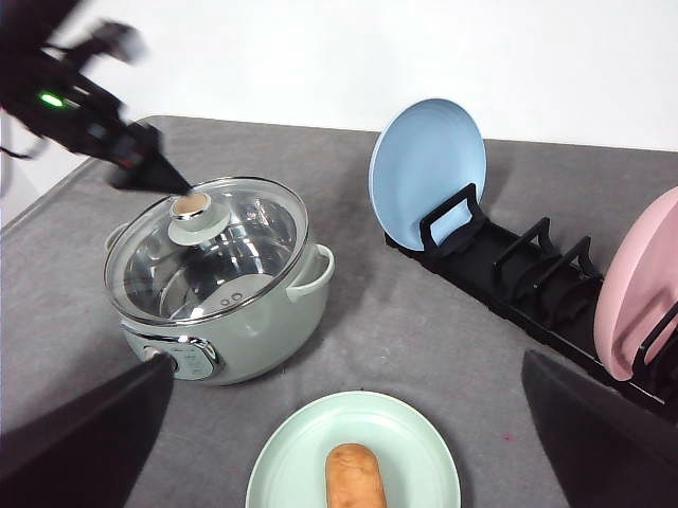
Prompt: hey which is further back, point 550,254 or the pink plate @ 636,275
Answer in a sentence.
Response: Of point 550,254 and the pink plate @ 636,275, the one sitting further away is point 550,254.

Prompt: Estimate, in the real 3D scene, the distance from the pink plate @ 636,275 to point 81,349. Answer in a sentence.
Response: The distance from the pink plate @ 636,275 to point 81,349 is 66.3 cm.

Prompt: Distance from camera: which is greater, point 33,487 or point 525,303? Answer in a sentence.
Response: Of the pair point 33,487 and point 525,303, the one farther out is point 525,303.

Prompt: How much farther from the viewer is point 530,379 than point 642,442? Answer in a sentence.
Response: From the viewpoint, point 530,379 is farther than point 642,442 by approximately 2.7 cm.

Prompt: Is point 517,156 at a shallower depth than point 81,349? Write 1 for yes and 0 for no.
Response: 0

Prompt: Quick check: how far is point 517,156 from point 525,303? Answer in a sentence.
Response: Going straight from point 517,156 to point 525,303 covers 33.2 cm.

